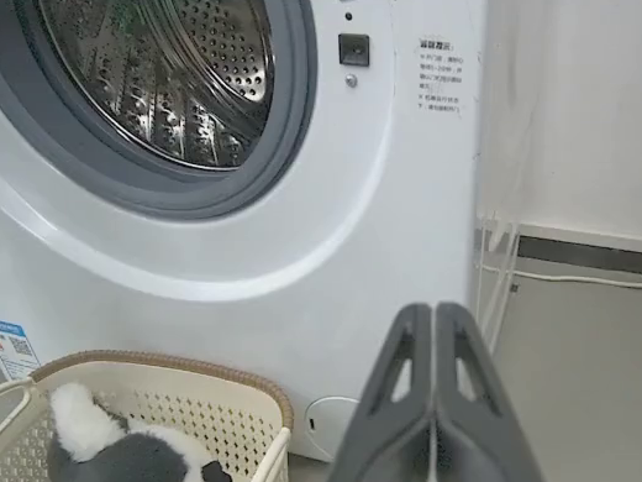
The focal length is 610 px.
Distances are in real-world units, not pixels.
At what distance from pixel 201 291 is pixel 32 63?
260 millimetres

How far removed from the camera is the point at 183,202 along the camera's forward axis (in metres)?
0.586

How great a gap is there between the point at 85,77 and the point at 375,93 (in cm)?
34.8

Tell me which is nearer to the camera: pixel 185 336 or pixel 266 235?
pixel 266 235

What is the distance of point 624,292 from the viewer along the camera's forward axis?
936mm

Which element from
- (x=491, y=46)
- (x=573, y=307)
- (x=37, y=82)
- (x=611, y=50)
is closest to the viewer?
(x=491, y=46)

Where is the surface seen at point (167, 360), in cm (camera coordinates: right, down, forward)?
(-16.2, 12.7, 67.0)

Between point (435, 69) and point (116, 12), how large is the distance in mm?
337

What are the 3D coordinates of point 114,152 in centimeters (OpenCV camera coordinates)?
(-20.2, -8.6, 64.6)

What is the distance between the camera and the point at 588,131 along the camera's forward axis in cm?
88.8

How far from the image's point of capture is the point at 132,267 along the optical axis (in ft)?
2.143

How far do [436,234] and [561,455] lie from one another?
0.393 meters

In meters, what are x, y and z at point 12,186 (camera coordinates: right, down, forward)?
(-0.306, -0.054, 0.665)

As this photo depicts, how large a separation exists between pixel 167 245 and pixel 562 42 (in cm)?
61.4

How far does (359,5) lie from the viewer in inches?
16.75

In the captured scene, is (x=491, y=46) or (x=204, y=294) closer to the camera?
(x=491, y=46)

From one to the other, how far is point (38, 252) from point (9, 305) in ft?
0.391

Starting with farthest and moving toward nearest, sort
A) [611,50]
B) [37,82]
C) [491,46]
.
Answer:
[611,50], [37,82], [491,46]

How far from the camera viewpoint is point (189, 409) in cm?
67.8

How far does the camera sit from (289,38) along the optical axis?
45.7 centimetres

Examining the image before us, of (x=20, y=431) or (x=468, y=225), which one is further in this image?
(x=20, y=431)

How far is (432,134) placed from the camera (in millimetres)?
427

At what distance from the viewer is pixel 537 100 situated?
0.887 m
